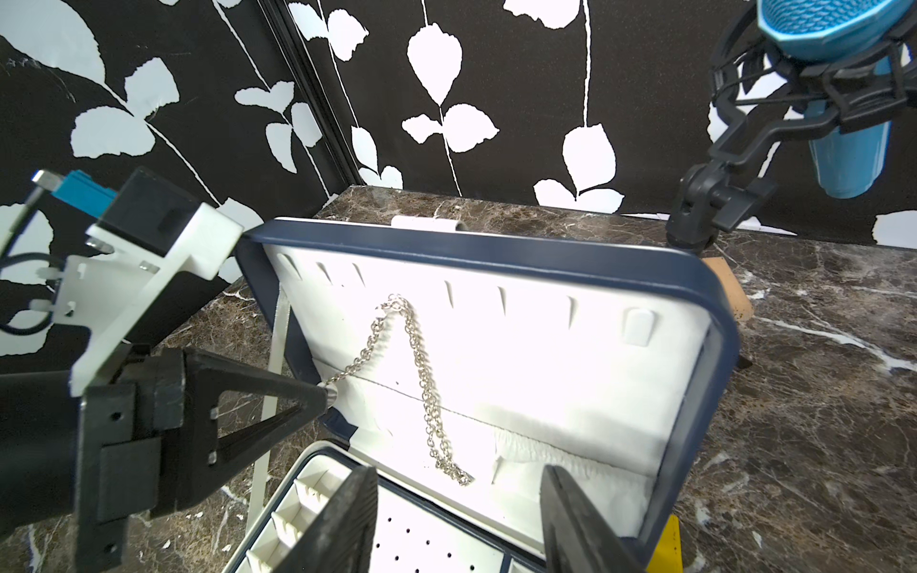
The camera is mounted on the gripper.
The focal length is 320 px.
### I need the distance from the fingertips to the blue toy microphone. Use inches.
8.2 inches

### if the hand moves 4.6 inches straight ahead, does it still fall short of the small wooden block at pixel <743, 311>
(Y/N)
Y

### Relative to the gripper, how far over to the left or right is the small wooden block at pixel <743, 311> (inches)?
10.9 inches to the right

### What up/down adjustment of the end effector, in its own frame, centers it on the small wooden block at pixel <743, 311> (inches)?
2.5 inches down

